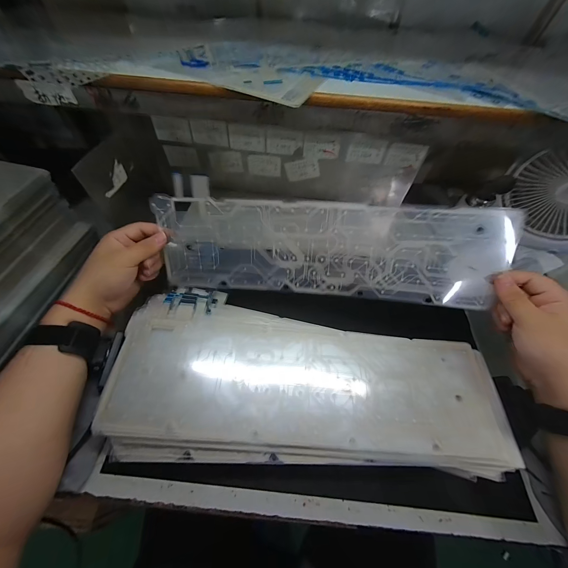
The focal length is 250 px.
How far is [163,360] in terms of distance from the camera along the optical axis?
29.9 centimetres

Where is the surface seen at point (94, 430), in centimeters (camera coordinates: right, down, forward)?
(-19.8, 15.3, 26.4)

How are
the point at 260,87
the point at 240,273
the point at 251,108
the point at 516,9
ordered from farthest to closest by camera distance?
1. the point at 516,9
2. the point at 240,273
3. the point at 251,108
4. the point at 260,87

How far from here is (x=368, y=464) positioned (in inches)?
10.28

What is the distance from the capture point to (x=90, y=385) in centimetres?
30.5

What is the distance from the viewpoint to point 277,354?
31.0 centimetres

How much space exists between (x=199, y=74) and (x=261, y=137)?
0.503 feet

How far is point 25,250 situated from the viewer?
1.125 ft

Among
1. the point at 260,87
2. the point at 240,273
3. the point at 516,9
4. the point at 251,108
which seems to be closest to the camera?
the point at 260,87

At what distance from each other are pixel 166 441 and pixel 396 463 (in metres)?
0.238

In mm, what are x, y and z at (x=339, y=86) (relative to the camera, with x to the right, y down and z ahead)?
(60, -213, 273)

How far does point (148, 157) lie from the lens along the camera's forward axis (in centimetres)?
46.7

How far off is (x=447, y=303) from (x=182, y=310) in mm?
348

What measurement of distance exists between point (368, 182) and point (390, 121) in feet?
0.603

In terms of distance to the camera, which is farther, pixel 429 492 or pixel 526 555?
pixel 526 555

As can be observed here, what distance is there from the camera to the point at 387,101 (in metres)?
0.263

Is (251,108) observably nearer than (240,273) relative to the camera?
Yes

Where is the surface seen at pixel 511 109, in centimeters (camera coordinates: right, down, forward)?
(23.3, -17.8, 25.9)

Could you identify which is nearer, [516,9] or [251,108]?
[251,108]

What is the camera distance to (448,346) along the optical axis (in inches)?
12.65

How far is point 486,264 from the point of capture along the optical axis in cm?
30.2

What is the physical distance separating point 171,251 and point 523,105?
434mm

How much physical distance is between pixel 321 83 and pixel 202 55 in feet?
0.485
